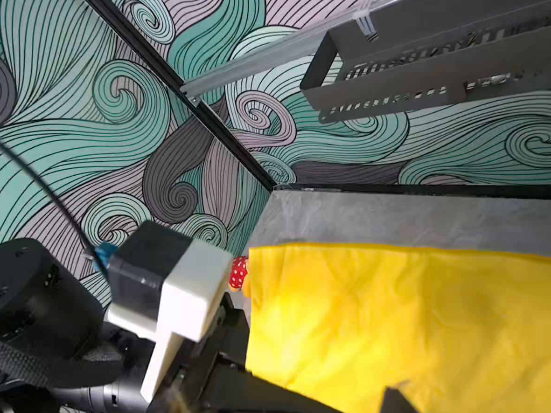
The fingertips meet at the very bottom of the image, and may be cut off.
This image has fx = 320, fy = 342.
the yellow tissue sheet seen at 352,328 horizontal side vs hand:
right
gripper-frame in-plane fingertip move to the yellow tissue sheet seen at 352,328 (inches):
right by 1.5, down by 1.1
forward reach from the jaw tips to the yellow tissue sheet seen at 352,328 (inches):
2.3
